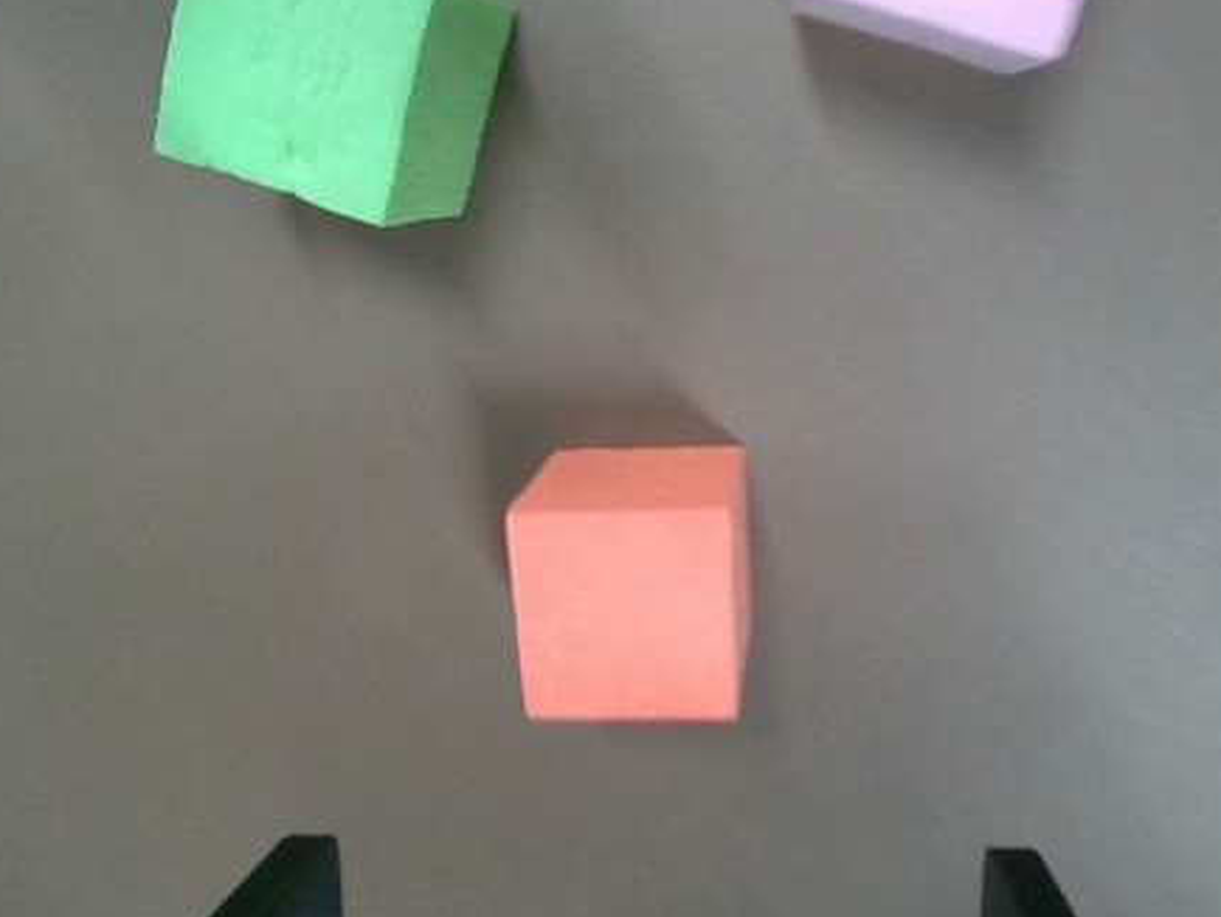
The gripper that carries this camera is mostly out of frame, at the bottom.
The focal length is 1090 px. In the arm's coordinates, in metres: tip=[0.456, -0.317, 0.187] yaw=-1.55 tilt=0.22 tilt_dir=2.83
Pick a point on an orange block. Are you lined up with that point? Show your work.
Orange block: pixel (634, 580)
Going straight down, the gripper lands at: (725, 587)
Offset right in the image ≈ -0.024 m
Offset up in the image ≈ 0.001 m
Image right, in the arm's axes = (cos(yaw), sin(yaw)) = (cos(-1.55), sin(-1.55)) = (0.021, -1.000)
Image up, in the arm's axes = (-sin(yaw), cos(yaw)) = (1.000, 0.021)
Move = offset right · image right + offset up · image up = -0.024 · (0.021, -1.000) + 0.001 · (1.000, 0.021) = (0.000, 0.024) m
Target = tip + move = (0.456, -0.317) + (0.000, 0.024) = (0.456, -0.293) m
Length of the move = √(0.000² + 0.024²) = 0.024 m
Lined up (within 0.02 m)? 0.024 ≥ 0.02, so no
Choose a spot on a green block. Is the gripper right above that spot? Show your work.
Green block: pixel (327, 54)
Going straight down, the gripper lands at: (725, 587)
Offset right in the image ≈ -0.090 m
Offset up in the image ≈ 0.133 m
Image right, in the arm's axes = (cos(yaw), sin(yaw)) = (cos(-1.55), sin(-1.55)) = (0.021, -1.000)
Image up, in the arm's axes = (-sin(yaw), cos(yaw)) = (1.000, 0.021)
Move = offset right · image right + offset up · image up = -0.090 · (0.021, -1.000) + 0.133 · (1.000, 0.021) = (0.131, 0.093) m
Target = tip + move = (0.456, -0.317) + (0.131, 0.093) = (0.587, -0.224) m
Length of the move = √(0.131² + 0.093²) = 0.161 m
Lined up (within 0.02 m)? 0.161 ≥ 0.02, so no
